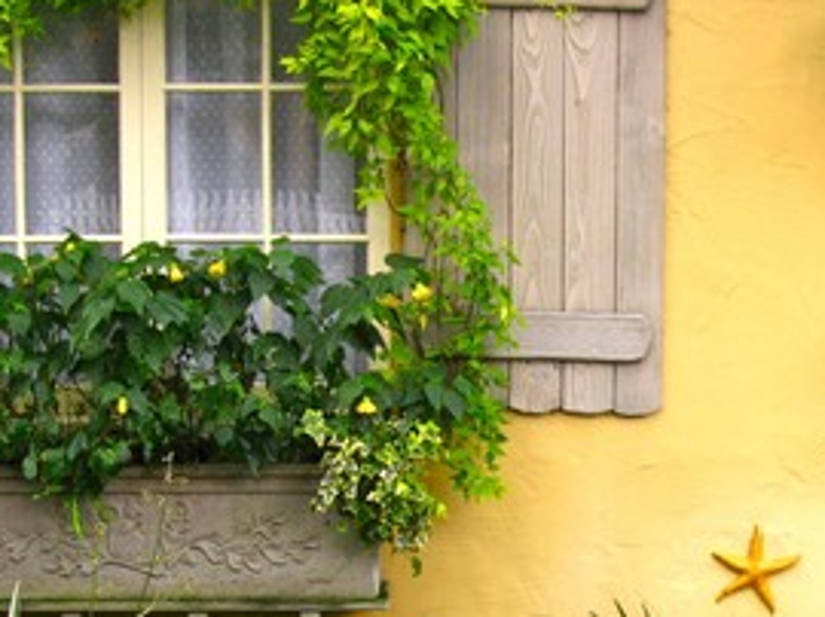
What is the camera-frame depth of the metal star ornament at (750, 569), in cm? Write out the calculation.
Opposite edges: (711, 559), (800, 559)
Actual size parallel to the image plane ≈ 25.4 cm
Size in the image = 800 - 711 = 89 px
Focal length ≈ 1890 px
Depth = focal length · actual size / size in the image = 1890 · 25.4 / 89 = 539.4 cm
